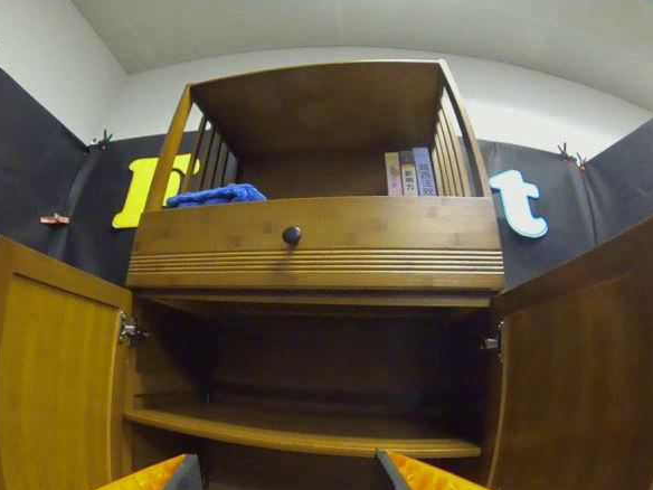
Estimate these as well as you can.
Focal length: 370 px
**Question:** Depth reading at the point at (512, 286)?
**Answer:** 966 millimetres

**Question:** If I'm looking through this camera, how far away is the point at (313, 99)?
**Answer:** 838 millimetres

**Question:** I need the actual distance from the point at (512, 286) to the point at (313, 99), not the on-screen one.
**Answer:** 806 millimetres

